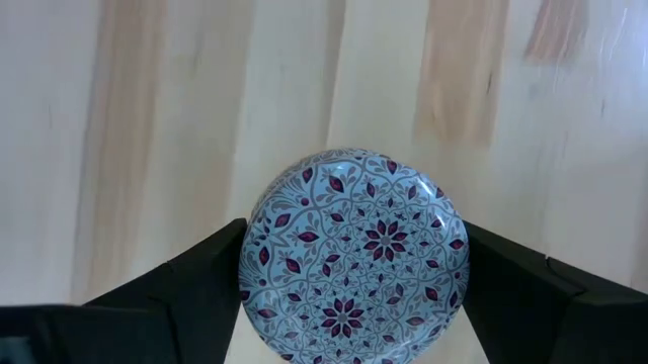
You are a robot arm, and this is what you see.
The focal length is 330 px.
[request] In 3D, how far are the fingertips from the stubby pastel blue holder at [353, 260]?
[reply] 0.026 meters
